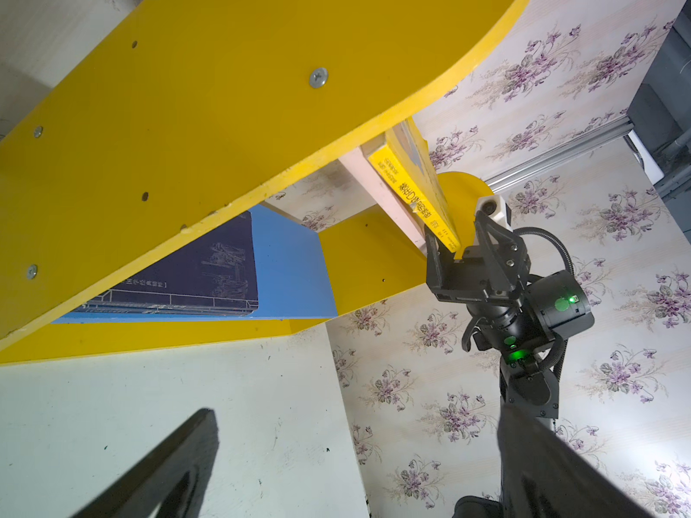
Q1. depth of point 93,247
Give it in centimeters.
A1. Estimated at 21.2 cm.

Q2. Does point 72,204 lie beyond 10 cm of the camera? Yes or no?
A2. yes

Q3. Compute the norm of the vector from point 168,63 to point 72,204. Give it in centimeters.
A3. roughly 12.6 cm

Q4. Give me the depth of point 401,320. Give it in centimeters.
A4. 89.7 cm, roughly.

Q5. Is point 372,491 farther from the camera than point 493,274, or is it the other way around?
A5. I think point 372,491.

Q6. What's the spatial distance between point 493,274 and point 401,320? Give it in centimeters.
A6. Approximately 62.6 cm.

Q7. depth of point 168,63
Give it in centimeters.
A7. I'd estimate 20.8 cm.

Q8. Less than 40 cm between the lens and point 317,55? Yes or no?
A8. yes

